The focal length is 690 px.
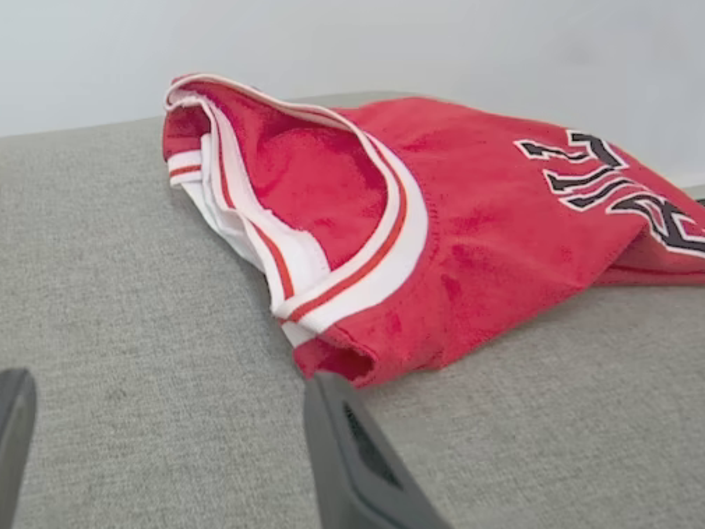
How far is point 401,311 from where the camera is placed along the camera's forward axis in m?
0.226

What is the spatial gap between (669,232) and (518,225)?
0.210 ft

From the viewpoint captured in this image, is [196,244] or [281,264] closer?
[281,264]

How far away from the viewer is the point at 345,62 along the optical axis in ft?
2.512

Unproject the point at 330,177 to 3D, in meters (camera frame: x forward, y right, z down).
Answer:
(0.290, -0.009, -0.035)

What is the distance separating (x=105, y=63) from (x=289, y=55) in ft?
0.632

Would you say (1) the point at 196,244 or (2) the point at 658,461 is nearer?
(2) the point at 658,461

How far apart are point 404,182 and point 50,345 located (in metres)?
0.144

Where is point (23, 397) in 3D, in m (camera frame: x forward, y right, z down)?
(0.089, -0.045, 0.019)

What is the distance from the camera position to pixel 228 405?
0.215m

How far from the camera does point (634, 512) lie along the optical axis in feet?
0.689

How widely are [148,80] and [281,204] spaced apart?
47.0 cm

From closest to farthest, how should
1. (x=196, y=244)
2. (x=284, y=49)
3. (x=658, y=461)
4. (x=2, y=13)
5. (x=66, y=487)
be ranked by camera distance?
(x=66, y=487) < (x=658, y=461) < (x=196, y=244) < (x=2, y=13) < (x=284, y=49)

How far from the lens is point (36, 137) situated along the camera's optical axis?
15.90 inches

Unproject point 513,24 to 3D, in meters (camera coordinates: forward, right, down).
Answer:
(0.821, 0.168, -0.260)

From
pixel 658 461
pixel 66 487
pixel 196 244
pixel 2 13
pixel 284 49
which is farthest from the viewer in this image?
pixel 284 49

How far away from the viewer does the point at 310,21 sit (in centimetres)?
72.6

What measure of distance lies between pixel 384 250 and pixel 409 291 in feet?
0.060

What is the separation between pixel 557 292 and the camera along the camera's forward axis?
0.263 metres

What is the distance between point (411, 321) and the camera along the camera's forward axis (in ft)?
0.739

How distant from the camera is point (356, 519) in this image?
3.35 inches

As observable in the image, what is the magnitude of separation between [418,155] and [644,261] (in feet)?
0.308
